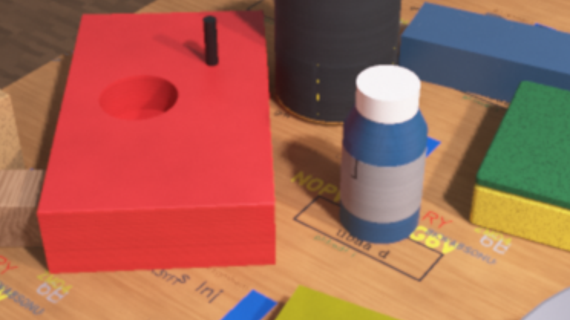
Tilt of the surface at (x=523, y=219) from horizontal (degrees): 90
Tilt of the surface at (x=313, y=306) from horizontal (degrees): 0
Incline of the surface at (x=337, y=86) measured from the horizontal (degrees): 90
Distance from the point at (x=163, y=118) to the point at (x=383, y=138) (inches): 4.9
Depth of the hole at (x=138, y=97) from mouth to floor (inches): 0.9
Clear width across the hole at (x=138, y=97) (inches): 1.7
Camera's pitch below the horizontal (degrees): 38
